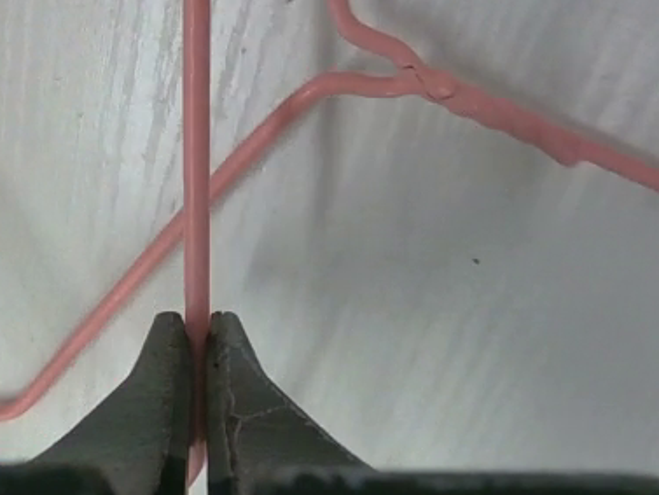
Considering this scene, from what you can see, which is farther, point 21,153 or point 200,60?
point 21,153

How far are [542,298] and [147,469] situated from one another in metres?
0.106

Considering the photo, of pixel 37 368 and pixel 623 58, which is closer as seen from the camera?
pixel 623 58

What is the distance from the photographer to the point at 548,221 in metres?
0.154

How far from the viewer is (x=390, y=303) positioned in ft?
0.546

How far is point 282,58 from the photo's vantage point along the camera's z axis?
0.150 m

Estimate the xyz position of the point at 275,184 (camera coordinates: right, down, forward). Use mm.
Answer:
(-12, -13, 161)

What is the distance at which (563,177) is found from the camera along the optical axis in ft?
0.492

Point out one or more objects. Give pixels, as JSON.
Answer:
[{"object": "hanger", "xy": [200, 81]}]

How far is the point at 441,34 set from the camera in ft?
0.470

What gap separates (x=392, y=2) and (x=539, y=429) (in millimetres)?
95

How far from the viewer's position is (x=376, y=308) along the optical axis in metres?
0.168

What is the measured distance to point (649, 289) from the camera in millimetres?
155

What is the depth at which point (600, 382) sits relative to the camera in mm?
165

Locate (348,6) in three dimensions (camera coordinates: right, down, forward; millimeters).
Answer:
(3, -45, 144)

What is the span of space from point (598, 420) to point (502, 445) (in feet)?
0.067

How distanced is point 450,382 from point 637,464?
0.135 ft
